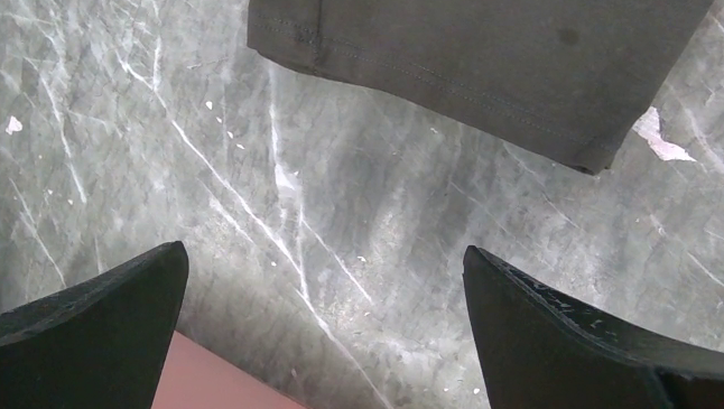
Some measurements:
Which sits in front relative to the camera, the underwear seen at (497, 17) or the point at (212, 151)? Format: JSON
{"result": "underwear seen at (497, 17)"}
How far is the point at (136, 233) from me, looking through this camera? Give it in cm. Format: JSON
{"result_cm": 28.3}
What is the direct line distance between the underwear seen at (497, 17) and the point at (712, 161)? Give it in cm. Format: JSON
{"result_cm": 11.7}
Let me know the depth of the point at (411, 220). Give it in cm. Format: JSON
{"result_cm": 25.1}
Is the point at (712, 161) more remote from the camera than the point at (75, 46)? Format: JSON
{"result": false}
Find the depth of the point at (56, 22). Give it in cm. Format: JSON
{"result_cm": 28.1}
